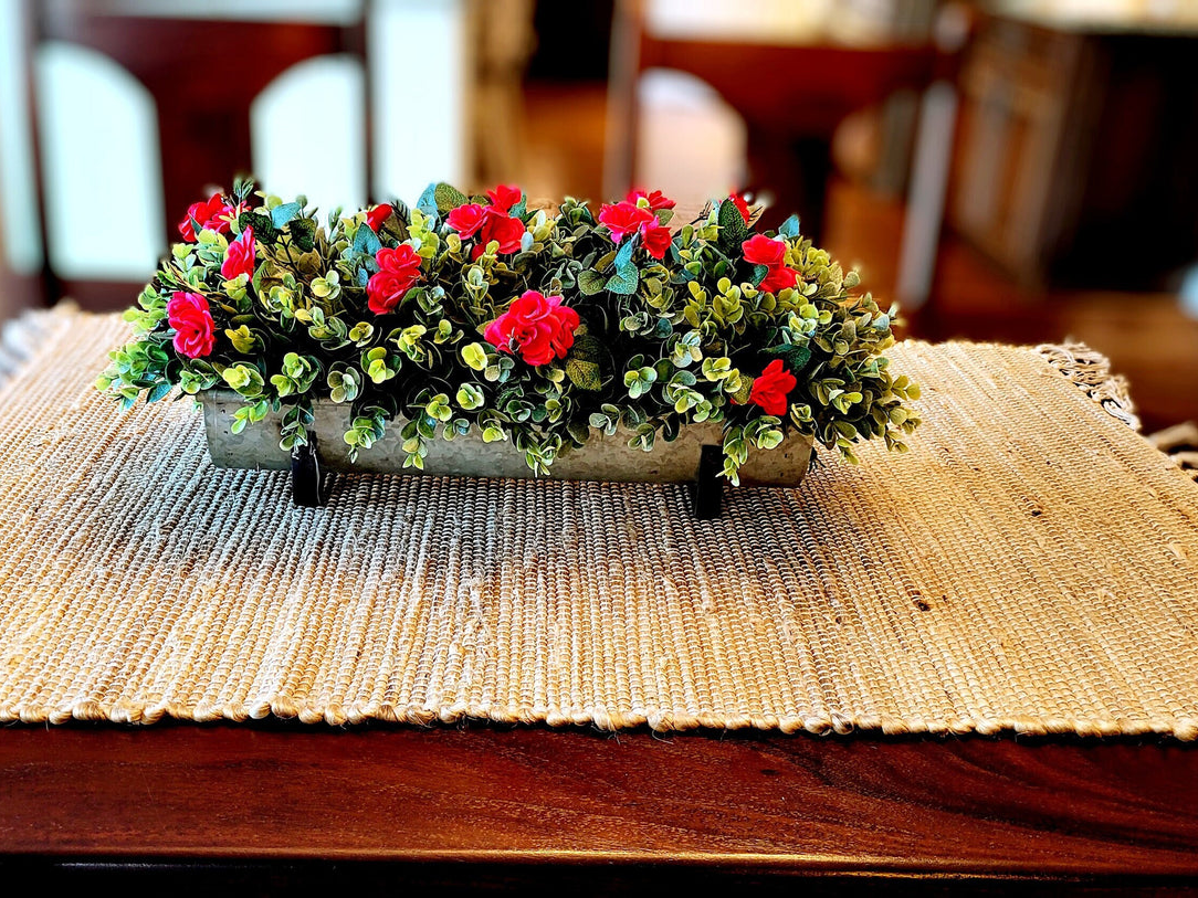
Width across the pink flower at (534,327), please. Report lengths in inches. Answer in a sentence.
A grasp on the pink flower at (534,327) requires a jaw opening of about 2.2 inches.

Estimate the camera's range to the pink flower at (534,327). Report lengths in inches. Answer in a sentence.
From the lens, the pink flower at (534,327) is about 35.0 inches away.

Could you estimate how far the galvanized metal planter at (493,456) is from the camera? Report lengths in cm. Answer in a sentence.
Looking through the camera, the galvanized metal planter at (493,456) is about 101.6 centimetres away.

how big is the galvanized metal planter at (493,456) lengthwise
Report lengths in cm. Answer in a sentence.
A ruler laid along the galvanized metal planter at (493,456) would read about 40.5 centimetres.

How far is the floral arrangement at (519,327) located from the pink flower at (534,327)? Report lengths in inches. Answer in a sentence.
Taking depth into account, the floral arrangement at (519,327) and the pink flower at (534,327) are 0.3 inches apart.

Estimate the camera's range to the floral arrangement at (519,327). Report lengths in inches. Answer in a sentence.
The floral arrangement at (519,327) is at a depth of 34.9 inches.

